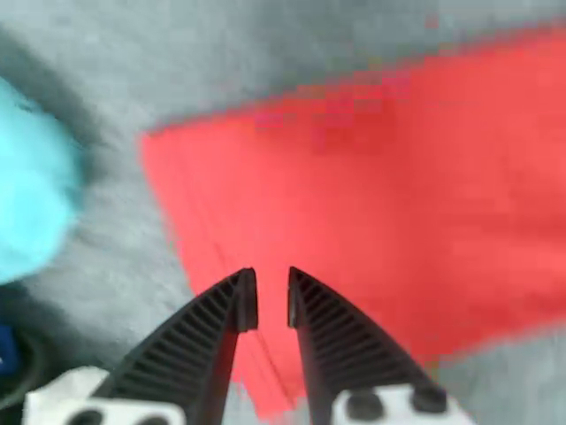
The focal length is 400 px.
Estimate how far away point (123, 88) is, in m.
0.185
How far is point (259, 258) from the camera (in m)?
0.203
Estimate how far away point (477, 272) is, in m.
0.202
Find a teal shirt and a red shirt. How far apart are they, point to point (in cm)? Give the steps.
Teal shirt: pixel (31, 196), depth: about 16.5 cm
Red shirt: pixel (398, 177), depth: about 19.1 cm
Gap in the image plane: about 15.9 cm
Depth gap = 19.1 - 16.5 = 2.6 cm
Straight-line distance = sqrt(gap in the image plane^2 + depth gap^2) = sqrt(15.9^2 + 2.6^2) = 16.1 cm
